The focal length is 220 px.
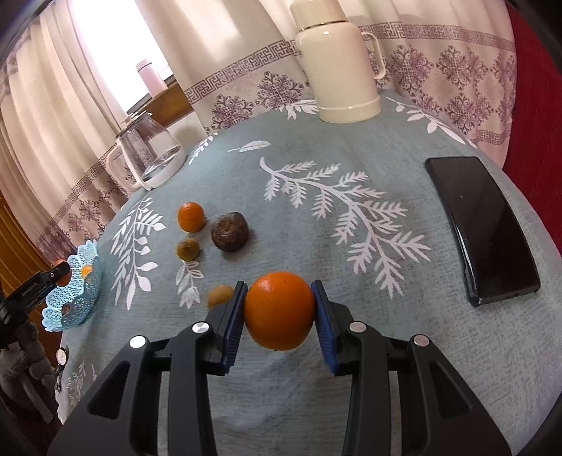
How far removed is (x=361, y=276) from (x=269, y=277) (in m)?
0.08

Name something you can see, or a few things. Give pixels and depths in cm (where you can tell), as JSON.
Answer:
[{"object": "basket", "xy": [75, 298]}, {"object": "dark ridged fruit", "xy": [230, 231], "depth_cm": 20.9}, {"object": "black phone", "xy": [483, 228]}]

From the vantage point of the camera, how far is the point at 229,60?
17.80 inches

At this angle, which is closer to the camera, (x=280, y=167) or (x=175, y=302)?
(x=175, y=302)

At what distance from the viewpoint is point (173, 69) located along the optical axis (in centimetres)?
42.3

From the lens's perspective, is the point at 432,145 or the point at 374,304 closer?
the point at 374,304

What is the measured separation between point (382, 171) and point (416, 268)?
12.2 cm

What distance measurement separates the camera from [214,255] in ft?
0.73

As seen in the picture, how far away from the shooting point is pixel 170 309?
0.636 ft

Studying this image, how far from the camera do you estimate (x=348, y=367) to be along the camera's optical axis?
6.1cm

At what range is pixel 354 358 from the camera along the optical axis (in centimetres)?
6.1

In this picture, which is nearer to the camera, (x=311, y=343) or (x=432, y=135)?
(x=311, y=343)

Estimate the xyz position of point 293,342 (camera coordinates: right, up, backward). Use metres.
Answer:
(0.007, -0.053, -0.093)

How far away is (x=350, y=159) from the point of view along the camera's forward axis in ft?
0.81

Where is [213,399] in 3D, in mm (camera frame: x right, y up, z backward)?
(-48, -121, -115)

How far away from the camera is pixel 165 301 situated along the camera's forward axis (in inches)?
8.05

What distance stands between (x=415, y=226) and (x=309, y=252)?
9.3 centimetres

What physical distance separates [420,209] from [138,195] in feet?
2.07
